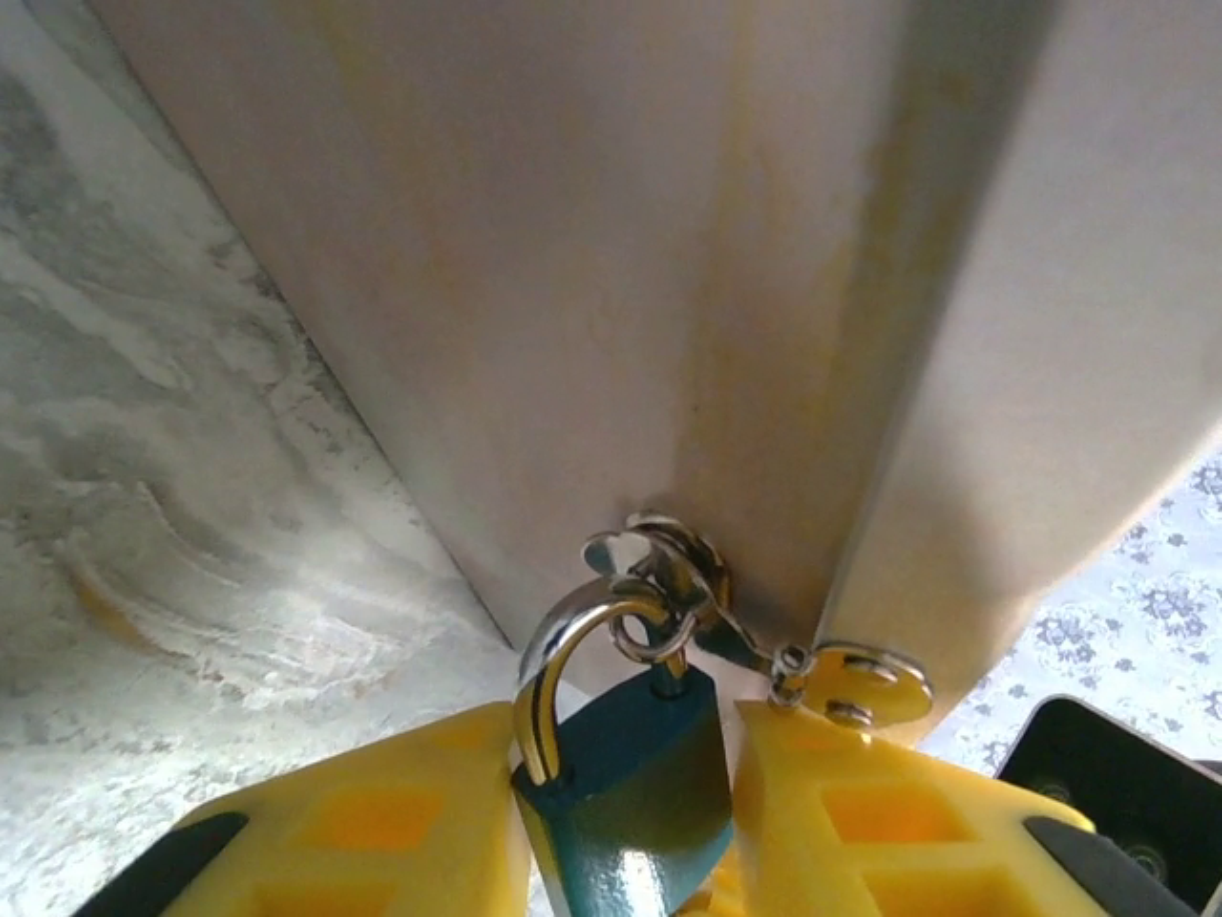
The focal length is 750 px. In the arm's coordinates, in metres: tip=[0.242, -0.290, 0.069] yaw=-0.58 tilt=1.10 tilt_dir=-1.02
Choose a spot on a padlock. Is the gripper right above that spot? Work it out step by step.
Padlock: at (640, 774)
Spot straight below the gripper: (630, 741)
Gap right in the picture ≈ -0.006 m
Gap up in the picture ≈ 0.009 m, after correcting for the viewing angle (in raw pixels, the point is below the landing spot)
Picture right, in the arm's axes = (cos(yaw), sin(yaw)) = (cos(-0.58), sin(-0.58)) = (0.836, -0.548)
Picture up, in the arm's axes = (-sin(yaw), cos(yaw)) = (0.548, 0.836)
Move = gap right × picture right + gap up × picture up = -0.006 × (0.836, -0.548) + 0.009 × (0.548, 0.836) = (0.000, 0.011) m
Goal = tip + move = (0.242, -0.290) + (0.000, 0.011) = (0.242, -0.279) m
Distance to move = √(0.000² + 0.011²) = 0.011 m
Lined up (within 0.02 m)? 0.011 < 0.02, so yes
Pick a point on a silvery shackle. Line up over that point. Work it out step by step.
Silvery shackle: at (554, 660)
Spot straight below the gripper: (630, 741)
Gap right in the picture ≈ -0.003 m
Gap up in the picture ≈ 0.019 m
Picture right, in the arm's axes = (cos(yaw), sin(yaw)) = (cos(-0.58), sin(-0.58)) = (0.836, -0.548)
Picture up, in the arm's axes = (-sin(yaw), cos(yaw)) = (0.548, 0.836)
Move = gap right × picture right + gap up × picture up = -0.003 × (0.836, -0.548) + 0.019 × (0.548, 0.836) = (0.008, 0.018) m
Goal = tip + move = (0.242, -0.290) + (0.008, 0.018) = (0.250, -0.272) m
Distance to move = √(0.008² + 0.018²) = 0.01970 m
Already lined up (within 0.02 m)? 0.01970 < 0.02, so yes
